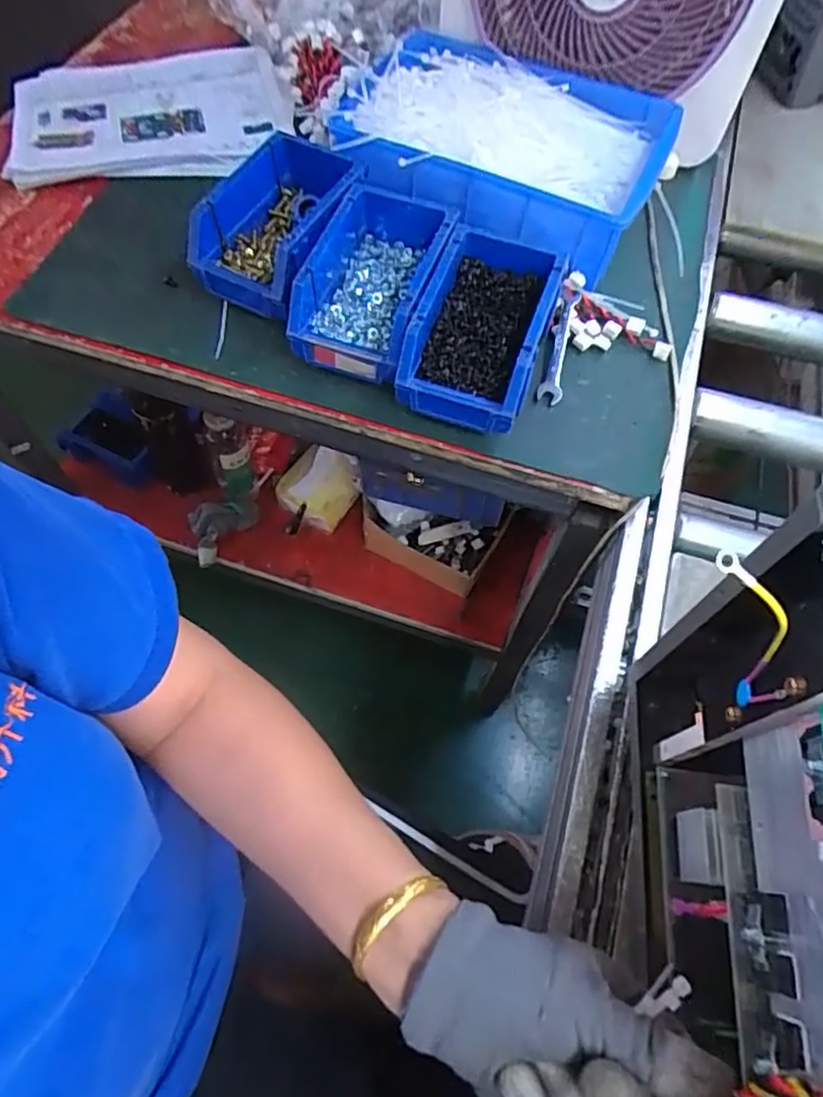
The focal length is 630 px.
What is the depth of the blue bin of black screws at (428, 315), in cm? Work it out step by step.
Edge pixels: (506, 241), (446, 423)
Physical size ≈ 16.2 cm
Apparent size = √((506 − 446)² + (423 − 241)²) = 192 px
Depth = focal length × physical size ÷ apparent size = 630 × 16.2 ÷ 192 = 53.2 cm
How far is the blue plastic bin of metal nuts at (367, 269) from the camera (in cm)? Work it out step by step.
Edge pixels: (397, 194), (327, 369)
Physical size ≈ 16.2 cm
Apparent size = √((397 − 327)² + (369 − 194)²) = 188 px
Depth = focal length × physical size ÷ apparent size = 630 × 16.2 ÷ 188 = 54.3 cm
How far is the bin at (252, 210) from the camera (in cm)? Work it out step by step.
Edge pixels: (300, 139), (221, 299)
Physical size ≈ 16.4 cm
Apparent size = √((300 − 221)² + (299 − 139)²) = 178 px
Depth = focal length × physical size ÷ apparent size = 630 × 16.4 ÷ 178 = 58.0 cm
